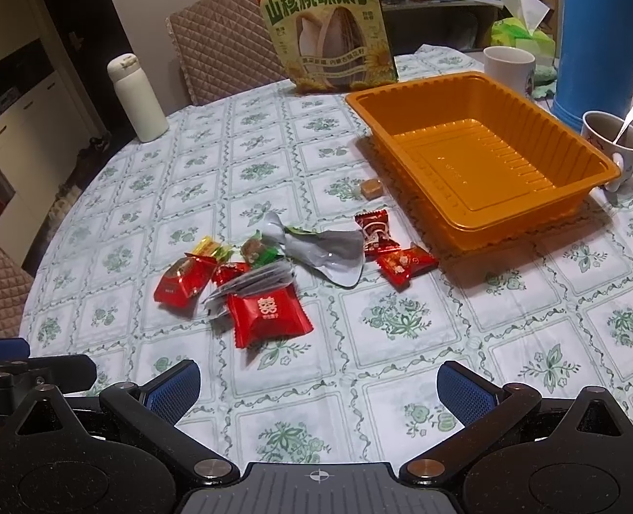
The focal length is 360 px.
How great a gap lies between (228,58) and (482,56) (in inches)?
33.77

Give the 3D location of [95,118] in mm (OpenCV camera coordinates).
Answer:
(-1978, -1272, 2664)

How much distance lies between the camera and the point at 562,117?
1.381 feet

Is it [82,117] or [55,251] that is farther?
[82,117]

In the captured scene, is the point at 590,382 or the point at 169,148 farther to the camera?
the point at 169,148

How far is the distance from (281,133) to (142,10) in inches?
45.08

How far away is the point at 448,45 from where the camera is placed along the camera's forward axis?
49.59 inches

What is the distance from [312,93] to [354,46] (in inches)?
5.01

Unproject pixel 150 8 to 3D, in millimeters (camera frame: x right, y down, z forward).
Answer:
(-646, -987, 1072)

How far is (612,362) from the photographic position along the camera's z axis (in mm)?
210

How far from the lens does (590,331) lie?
0.23m

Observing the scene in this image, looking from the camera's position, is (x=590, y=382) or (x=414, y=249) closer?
(x=590, y=382)

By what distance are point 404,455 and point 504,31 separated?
30.57 inches

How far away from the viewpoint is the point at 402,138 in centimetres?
45.3

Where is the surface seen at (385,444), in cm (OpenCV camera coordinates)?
(4.7, 12.7, 22.1)

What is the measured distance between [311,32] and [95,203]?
457 millimetres

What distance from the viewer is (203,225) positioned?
41.9cm

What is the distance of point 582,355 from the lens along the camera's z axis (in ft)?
0.73

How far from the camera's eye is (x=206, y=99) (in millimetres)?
1202

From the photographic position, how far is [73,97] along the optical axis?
238.2 cm

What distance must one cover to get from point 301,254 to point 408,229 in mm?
108

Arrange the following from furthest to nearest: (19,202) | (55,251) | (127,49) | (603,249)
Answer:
(127,49)
(19,202)
(55,251)
(603,249)

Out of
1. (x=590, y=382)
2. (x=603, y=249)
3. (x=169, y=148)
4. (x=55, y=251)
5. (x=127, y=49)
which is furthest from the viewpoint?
(x=127, y=49)
